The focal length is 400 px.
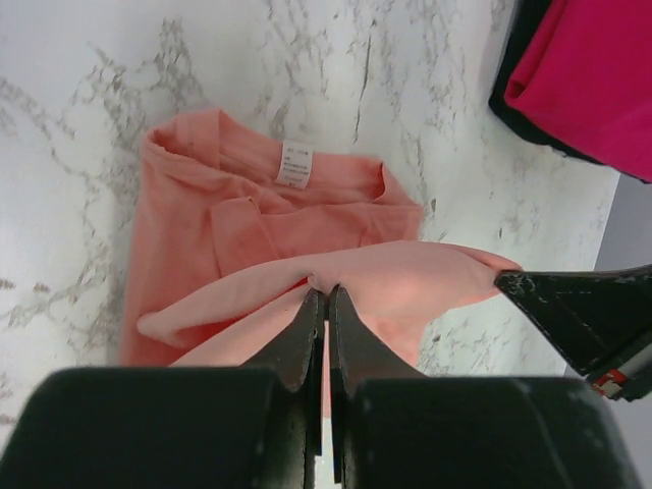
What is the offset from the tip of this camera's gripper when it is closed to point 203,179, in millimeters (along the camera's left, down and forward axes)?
(84, -63, 117)

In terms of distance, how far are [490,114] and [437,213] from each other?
4.83 inches

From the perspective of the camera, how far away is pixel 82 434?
3.1 cm

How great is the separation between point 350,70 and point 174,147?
0.157 m

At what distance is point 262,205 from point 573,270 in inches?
20.95

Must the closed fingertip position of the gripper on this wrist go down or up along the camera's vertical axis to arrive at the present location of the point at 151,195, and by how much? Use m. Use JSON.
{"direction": "up", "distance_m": 0.052}

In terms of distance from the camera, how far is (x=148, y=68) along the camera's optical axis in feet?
0.815

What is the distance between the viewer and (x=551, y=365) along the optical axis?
25.69 inches

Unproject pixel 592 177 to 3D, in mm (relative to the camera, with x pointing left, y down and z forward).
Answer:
(-380, -99, 576)

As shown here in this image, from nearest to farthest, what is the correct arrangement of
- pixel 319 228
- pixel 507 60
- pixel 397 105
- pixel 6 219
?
1. pixel 6 219
2. pixel 319 228
3. pixel 397 105
4. pixel 507 60

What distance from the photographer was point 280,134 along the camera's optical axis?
306mm

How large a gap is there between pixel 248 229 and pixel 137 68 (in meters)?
0.124

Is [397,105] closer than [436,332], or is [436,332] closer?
[397,105]

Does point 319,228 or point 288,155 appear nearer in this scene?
point 288,155

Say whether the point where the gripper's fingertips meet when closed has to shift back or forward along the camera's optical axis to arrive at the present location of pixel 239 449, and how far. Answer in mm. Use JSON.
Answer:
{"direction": "back", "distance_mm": 117}

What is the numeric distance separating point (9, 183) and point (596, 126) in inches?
19.37

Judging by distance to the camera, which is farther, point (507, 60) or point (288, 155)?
point (507, 60)

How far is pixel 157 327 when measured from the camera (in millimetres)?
258

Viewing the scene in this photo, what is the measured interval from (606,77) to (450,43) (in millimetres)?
162

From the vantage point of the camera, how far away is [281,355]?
83 millimetres

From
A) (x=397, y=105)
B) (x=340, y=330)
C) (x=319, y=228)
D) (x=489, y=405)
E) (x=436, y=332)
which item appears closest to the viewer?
(x=489, y=405)

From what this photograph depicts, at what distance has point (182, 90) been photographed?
262 mm

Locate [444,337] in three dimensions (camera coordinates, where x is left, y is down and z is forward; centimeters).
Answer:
(-13.5, 11.0, 47.7)

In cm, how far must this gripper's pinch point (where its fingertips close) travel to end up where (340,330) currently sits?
5.2

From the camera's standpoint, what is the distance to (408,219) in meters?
0.366

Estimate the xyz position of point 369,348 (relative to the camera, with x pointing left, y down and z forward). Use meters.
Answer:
(-0.008, 0.022, 0.086)

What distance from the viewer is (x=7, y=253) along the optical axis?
0.765 feet
